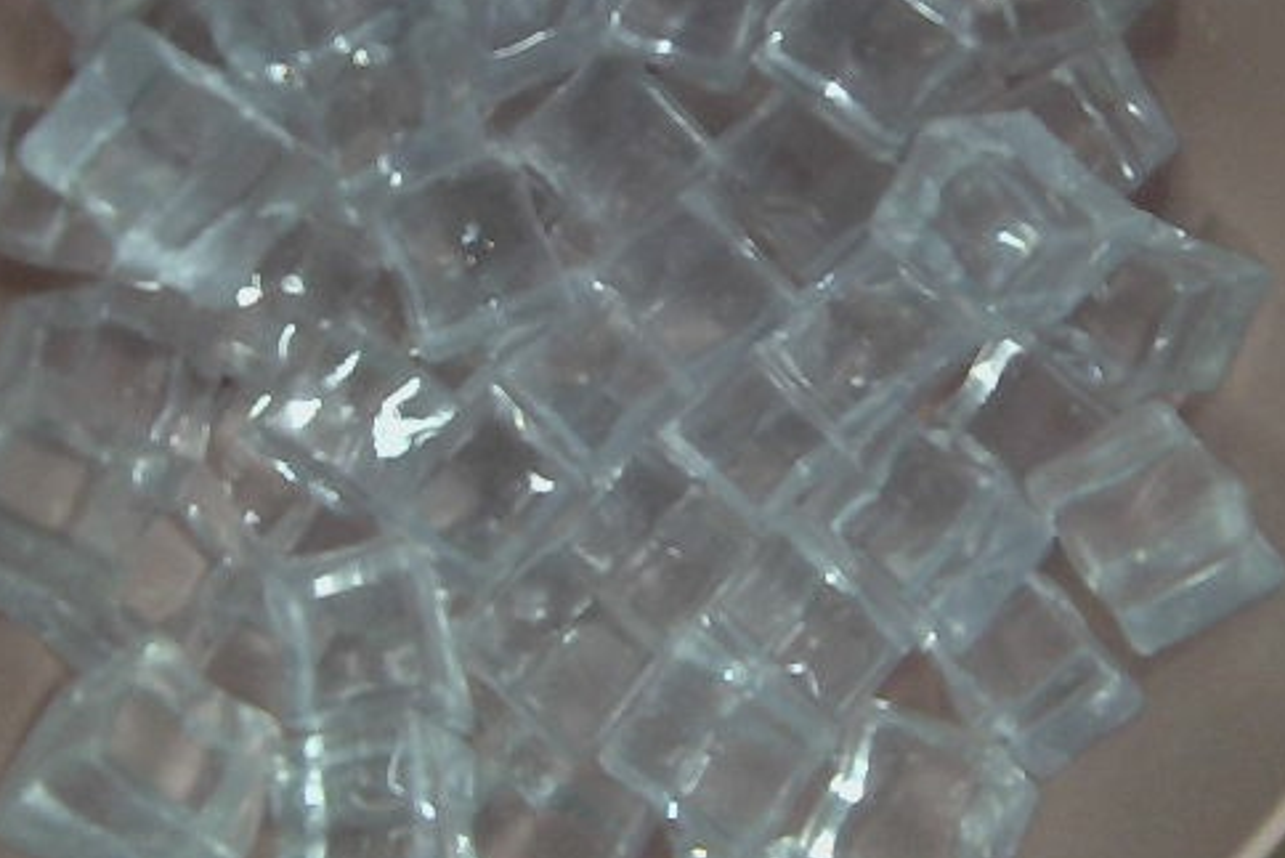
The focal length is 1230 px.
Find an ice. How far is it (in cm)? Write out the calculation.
Pixel: (134, 787)
Edges: (45, 714), (245, 851)
Apparent size = √((245 − 45)² + (851 − 714)²) = 242 px
Actual size ≈ 2.9 cm
Distance = focal length × actual size ÷ apparent size = 1230 × 2.9 ÷ 242 = 14.7 cm
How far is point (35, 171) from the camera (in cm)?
13.8
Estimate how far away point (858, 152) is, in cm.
16.5
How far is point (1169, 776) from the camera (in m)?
0.161
